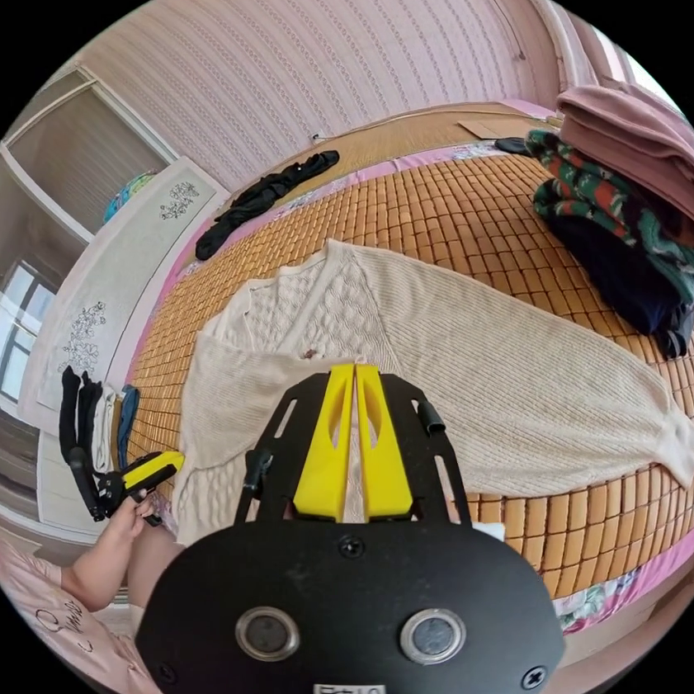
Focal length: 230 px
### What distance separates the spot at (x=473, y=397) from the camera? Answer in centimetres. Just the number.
19.9

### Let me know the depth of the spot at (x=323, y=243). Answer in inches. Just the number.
17.5

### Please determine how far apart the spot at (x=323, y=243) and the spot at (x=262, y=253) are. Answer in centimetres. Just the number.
21.2

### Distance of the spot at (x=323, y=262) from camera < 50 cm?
Yes

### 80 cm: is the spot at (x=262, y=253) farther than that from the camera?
No

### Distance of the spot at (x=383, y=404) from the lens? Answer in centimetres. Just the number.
8.9

